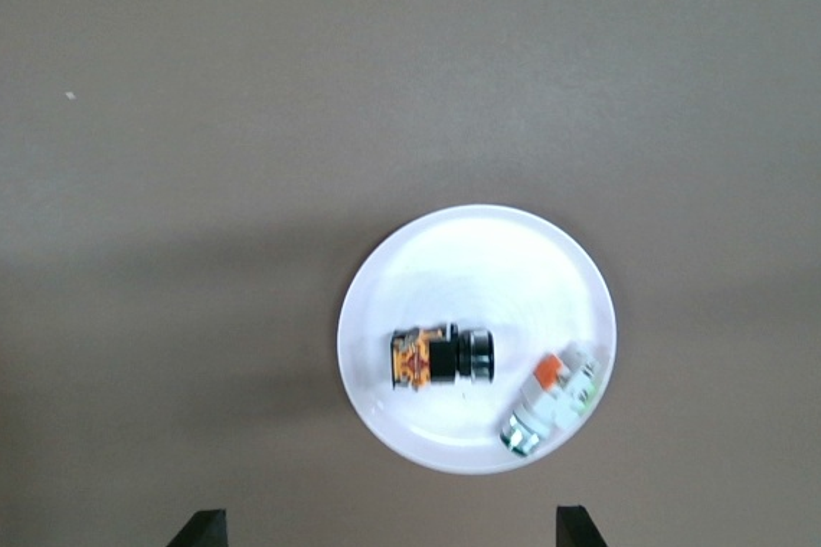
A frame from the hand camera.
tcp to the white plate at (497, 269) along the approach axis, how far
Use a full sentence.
The approach depth from the fingertips to the white plate at (497, 269) is about 218 millimetres.
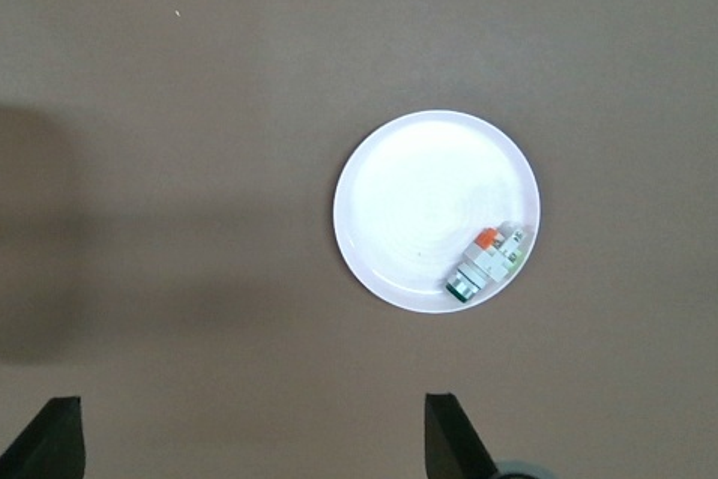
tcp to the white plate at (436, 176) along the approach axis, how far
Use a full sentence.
The approach depth from the fingertips to the white plate at (436, 176) is about 377 millimetres.
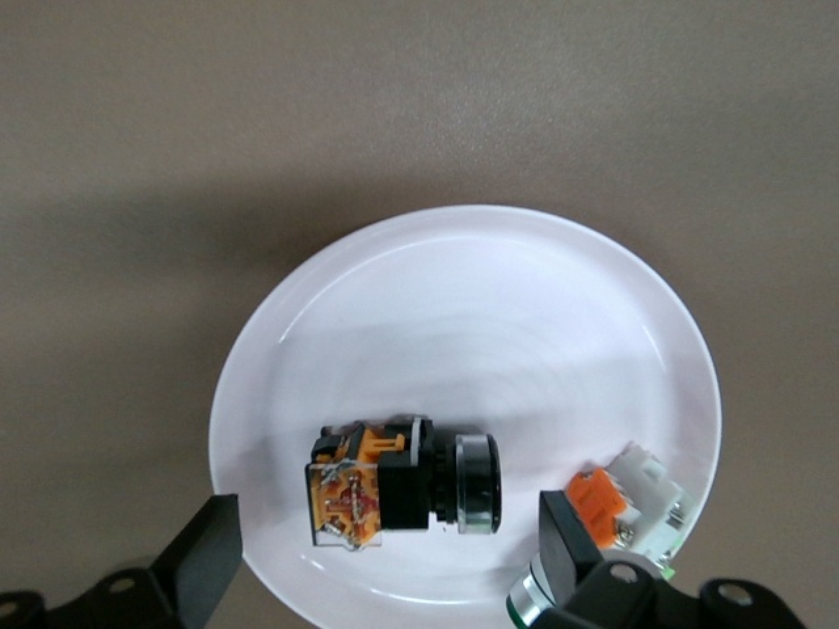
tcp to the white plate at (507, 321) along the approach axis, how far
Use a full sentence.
The approach depth from the fingertips to the white plate at (507, 321) is about 28 millimetres.
